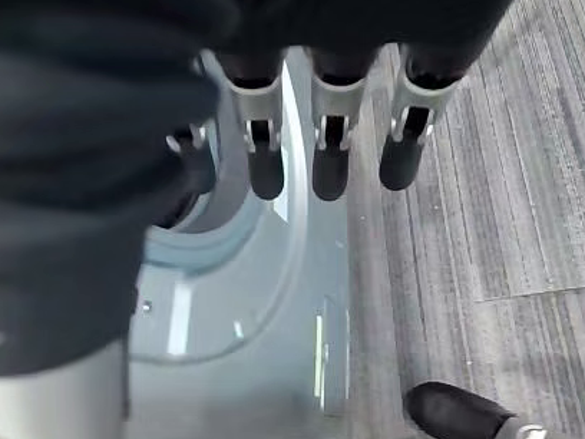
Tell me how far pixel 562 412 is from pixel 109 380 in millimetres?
549

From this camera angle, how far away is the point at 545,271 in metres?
0.53

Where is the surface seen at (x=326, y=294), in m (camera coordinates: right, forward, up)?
(0.039, 0.511, -0.087)

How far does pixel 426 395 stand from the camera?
48.6cm

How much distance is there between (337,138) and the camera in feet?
0.55

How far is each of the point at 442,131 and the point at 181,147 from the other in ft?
1.91

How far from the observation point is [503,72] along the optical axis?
671 millimetres

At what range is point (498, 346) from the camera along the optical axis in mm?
512

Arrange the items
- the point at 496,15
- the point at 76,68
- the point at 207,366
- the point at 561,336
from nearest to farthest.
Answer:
1. the point at 76,68
2. the point at 496,15
3. the point at 207,366
4. the point at 561,336

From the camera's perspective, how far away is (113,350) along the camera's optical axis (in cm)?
6.7

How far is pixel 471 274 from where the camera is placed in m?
0.56

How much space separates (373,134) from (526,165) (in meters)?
0.22

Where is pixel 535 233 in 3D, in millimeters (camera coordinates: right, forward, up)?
(308, 553, -17)

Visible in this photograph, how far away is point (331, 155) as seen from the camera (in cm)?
17.3

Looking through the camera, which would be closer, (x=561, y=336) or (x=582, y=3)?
(x=561, y=336)

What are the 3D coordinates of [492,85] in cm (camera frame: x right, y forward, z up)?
(29.1, 66.9, 19.2)

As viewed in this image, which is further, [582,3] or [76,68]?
[582,3]

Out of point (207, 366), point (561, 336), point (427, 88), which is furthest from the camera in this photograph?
point (561, 336)

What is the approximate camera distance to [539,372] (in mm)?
486

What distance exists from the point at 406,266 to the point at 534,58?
35.8 centimetres

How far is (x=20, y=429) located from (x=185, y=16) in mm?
58

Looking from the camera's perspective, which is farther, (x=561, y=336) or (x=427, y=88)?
(x=561, y=336)

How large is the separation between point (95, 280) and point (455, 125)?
67.1cm
